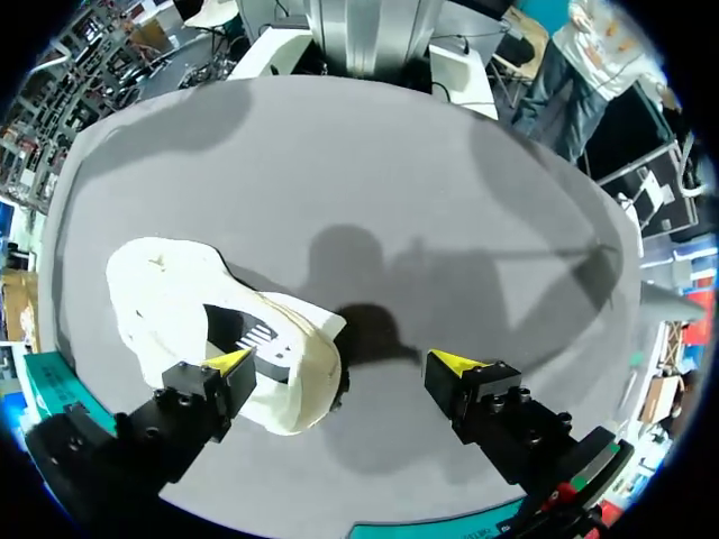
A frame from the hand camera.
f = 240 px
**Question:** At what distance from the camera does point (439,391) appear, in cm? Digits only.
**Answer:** 9.1

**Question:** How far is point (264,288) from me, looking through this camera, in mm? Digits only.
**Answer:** 221

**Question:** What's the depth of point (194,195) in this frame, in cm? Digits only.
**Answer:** 22.8

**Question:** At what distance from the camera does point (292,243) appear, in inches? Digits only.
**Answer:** 8.9

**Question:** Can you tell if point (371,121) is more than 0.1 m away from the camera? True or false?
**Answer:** True

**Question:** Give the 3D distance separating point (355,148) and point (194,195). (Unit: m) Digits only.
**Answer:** 0.195

